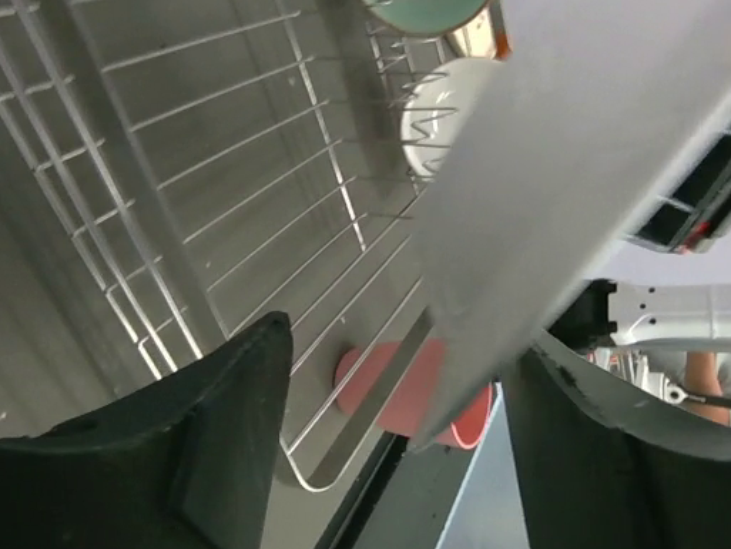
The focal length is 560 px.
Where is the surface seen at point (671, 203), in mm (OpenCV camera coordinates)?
(145, -34, 255)

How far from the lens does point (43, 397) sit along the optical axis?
25.6cm

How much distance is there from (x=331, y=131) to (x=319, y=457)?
0.250 metres

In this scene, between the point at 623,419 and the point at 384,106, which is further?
the point at 384,106

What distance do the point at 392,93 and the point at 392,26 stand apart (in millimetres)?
91

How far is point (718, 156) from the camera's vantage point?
0.240m

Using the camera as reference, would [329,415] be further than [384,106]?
No

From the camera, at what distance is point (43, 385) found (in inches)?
10.07

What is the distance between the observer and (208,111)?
0.336m

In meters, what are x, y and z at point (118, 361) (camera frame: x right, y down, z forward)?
(-0.124, 0.044, 0.286)

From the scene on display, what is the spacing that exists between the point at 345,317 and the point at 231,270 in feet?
0.418

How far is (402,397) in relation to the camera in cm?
39.4

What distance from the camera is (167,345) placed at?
31.0 cm

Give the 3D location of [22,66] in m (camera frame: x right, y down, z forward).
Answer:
(-0.153, -0.093, 0.248)

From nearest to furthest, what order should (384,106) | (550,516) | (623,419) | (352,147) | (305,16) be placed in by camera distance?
(623,419), (550,516), (305,16), (352,147), (384,106)

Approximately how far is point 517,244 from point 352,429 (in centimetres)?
18.4

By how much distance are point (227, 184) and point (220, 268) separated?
5.3 cm

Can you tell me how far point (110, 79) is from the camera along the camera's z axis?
0.929 ft

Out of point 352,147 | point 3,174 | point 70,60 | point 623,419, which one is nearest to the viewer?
point 623,419

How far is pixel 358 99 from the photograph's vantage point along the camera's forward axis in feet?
1.548

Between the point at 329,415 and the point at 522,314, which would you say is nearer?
the point at 522,314

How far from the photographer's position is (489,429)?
704mm
